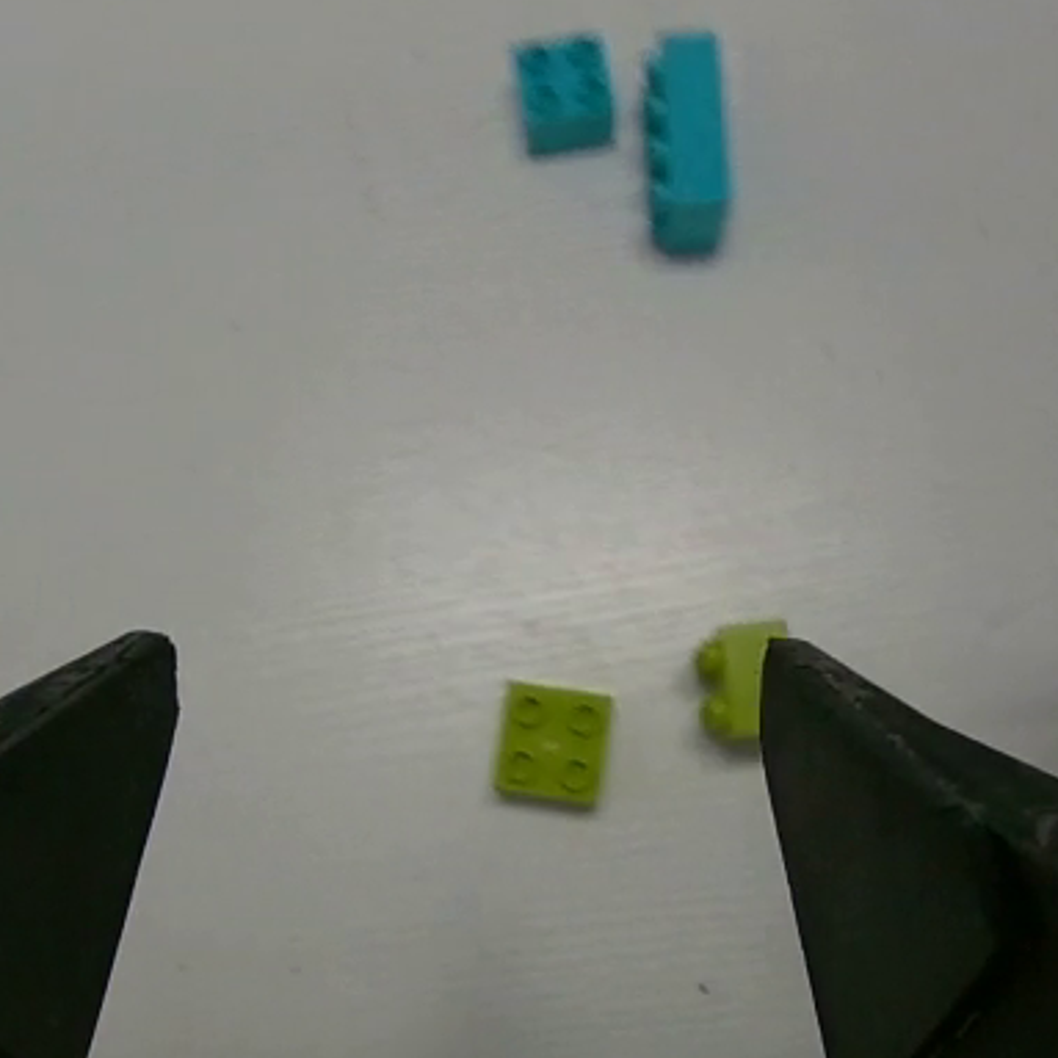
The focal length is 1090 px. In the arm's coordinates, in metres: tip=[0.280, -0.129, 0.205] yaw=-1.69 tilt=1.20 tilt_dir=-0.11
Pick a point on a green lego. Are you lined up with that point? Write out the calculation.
Green lego: at (556, 730)
Spot straight below the gripper: (492, 783)
Offset right in the picture: about 0.018 m
Offset up in the picture: about 0.015 m
Picture right, in the arm's axes = (cos(yaw), sin(yaw)) = (cos(-1.69), sin(-1.69)) = (-0.119, -0.993)
Picture up, in the arm's axes = (-sin(yaw), cos(yaw)) = (0.993, -0.119)
Move = offset right * picture right + offset up * picture up = 0.018 * (-0.119, -0.993) + 0.015 * (0.993, -0.119) = (0.013, -0.020) m
New position = tip + move = (0.280, -0.129) + (0.013, -0.020) = (0.293, -0.149) m
Length of the move = sqrt(0.013^2 + (-0.020)^2) = 0.024 m
Lined up (within 0.02 m)? 0.024 >= 0.02, so no
